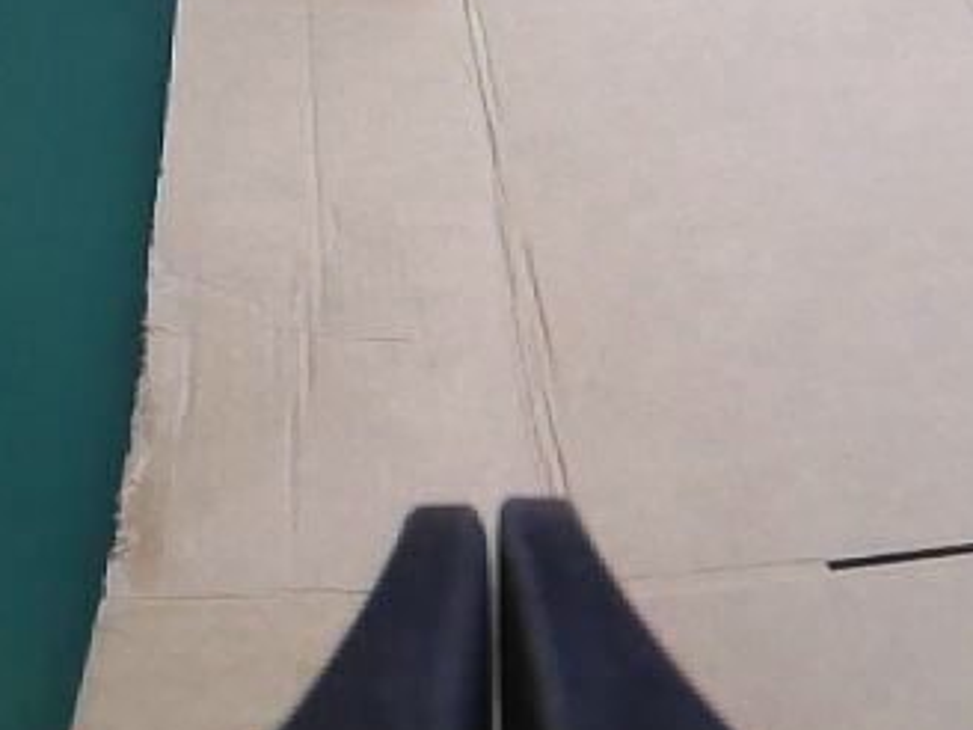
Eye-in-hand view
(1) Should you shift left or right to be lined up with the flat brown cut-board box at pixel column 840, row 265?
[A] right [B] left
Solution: [A]
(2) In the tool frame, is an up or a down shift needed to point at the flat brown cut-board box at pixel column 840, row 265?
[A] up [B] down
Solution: [B]
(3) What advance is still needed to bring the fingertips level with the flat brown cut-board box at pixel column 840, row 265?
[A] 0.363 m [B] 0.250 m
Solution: [B]
